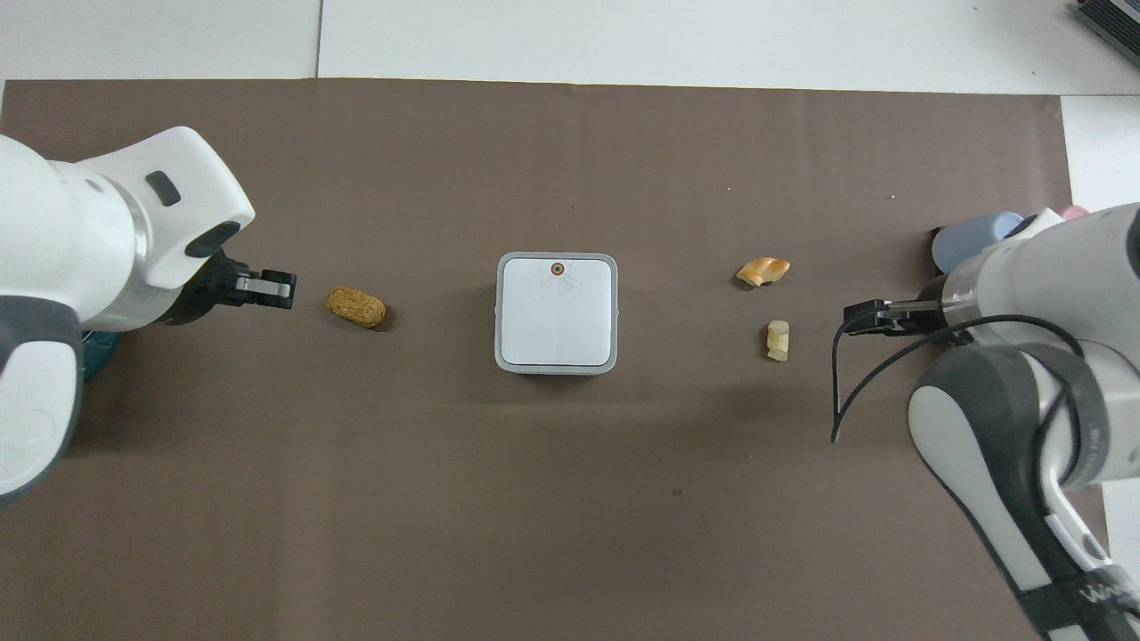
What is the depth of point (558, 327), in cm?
75.4
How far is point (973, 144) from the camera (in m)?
0.93
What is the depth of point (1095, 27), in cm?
94.7
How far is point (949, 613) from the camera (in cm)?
82.6
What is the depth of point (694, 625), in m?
0.82
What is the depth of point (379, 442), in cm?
85.5
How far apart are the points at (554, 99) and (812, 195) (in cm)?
41.2
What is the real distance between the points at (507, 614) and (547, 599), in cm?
5.8
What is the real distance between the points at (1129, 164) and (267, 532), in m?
1.36
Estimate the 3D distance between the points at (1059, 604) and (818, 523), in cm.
33.8
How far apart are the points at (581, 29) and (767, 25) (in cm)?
29.0
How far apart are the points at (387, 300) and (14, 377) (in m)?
0.45
